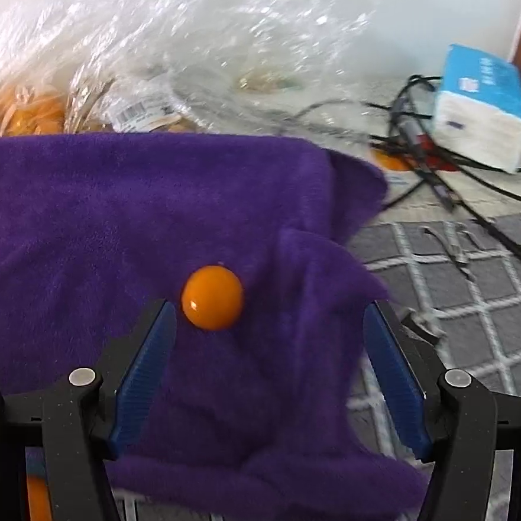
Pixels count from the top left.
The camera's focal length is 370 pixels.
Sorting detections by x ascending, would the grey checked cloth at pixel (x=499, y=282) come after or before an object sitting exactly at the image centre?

after

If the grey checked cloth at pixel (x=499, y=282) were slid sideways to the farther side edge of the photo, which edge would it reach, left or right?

left

